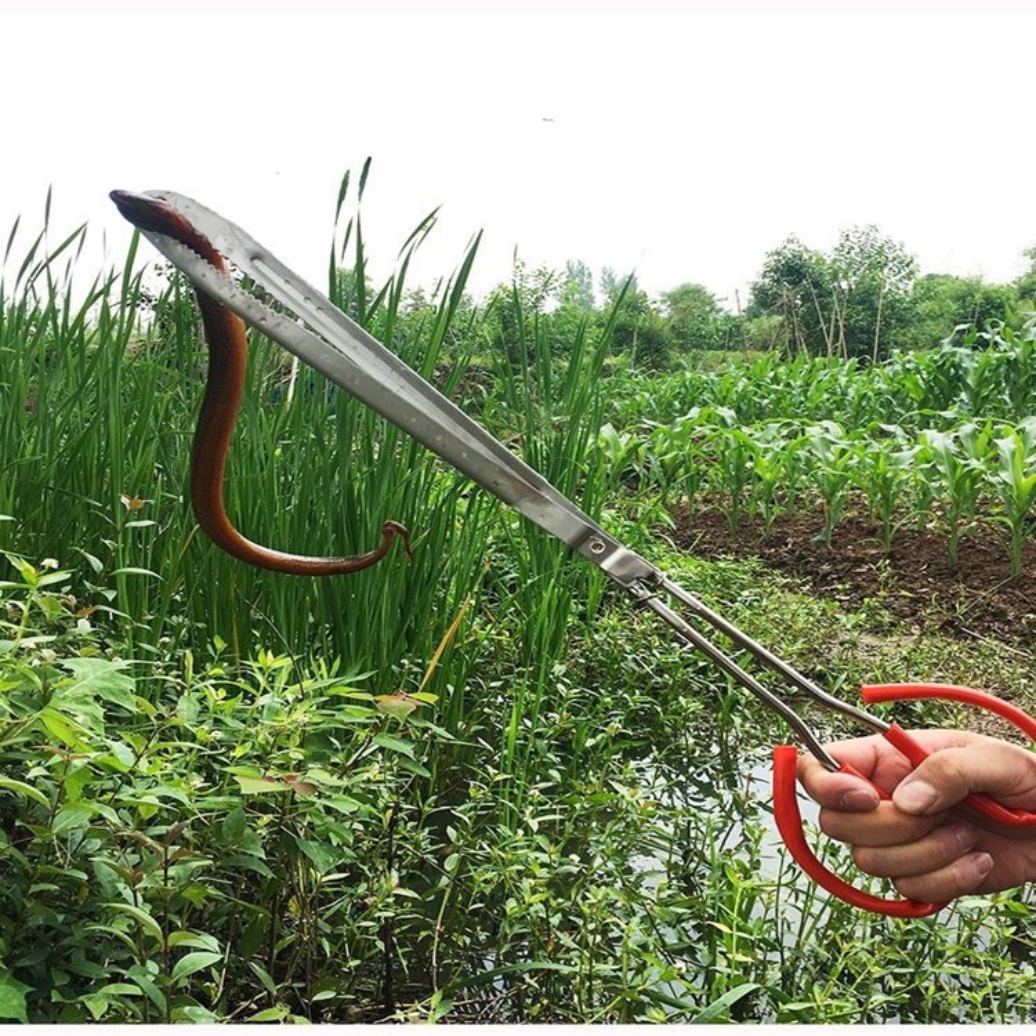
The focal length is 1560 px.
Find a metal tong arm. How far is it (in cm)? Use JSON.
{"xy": [381, 381], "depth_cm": 72.7}
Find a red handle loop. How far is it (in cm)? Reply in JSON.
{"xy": [807, 854], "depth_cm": 83.2}
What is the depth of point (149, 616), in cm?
123.3
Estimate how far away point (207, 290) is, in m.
0.683
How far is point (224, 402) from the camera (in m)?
0.704
